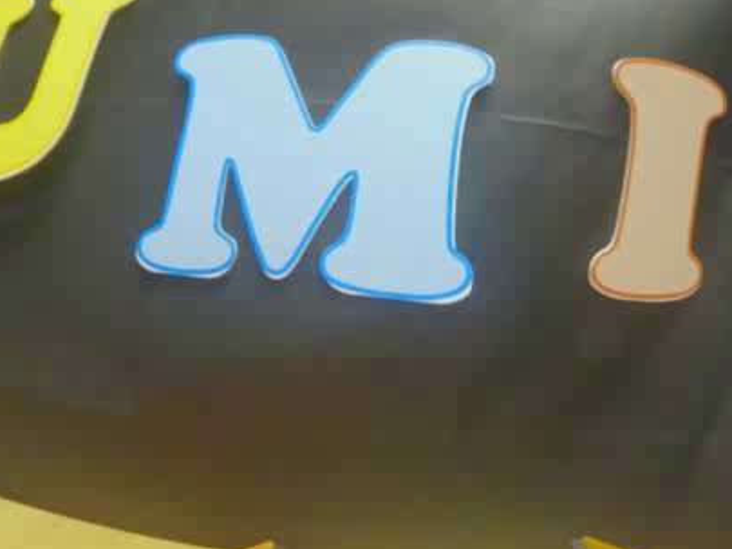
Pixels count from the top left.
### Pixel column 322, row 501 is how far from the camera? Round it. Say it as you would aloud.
Sixty-one centimetres

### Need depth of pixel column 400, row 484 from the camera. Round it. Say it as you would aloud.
Sixty centimetres

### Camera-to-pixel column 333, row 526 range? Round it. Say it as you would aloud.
Sixty-one centimetres

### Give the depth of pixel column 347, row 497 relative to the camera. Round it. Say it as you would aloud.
Sixty-one centimetres

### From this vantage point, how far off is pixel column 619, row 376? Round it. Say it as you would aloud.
Fifty-eight centimetres

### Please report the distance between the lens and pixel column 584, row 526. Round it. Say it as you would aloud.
Fifty-eight centimetres

